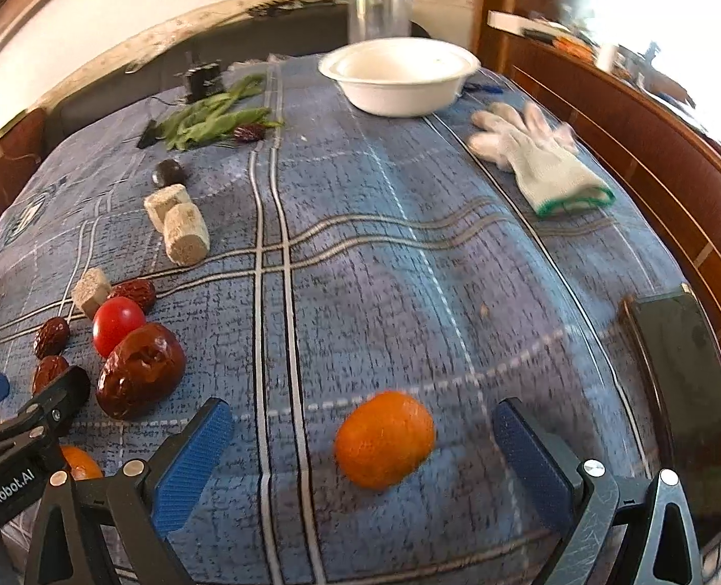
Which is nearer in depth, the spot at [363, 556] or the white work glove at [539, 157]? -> the spot at [363, 556]
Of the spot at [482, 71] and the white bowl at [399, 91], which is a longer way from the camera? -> the spot at [482, 71]
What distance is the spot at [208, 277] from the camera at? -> 14.9 centimetres
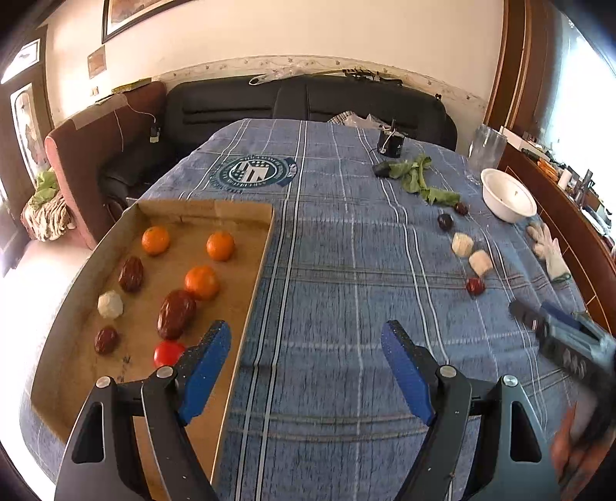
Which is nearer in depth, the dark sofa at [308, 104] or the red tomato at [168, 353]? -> the red tomato
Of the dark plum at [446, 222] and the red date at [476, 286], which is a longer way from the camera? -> the dark plum
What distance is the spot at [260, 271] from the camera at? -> 19.6 centimetres
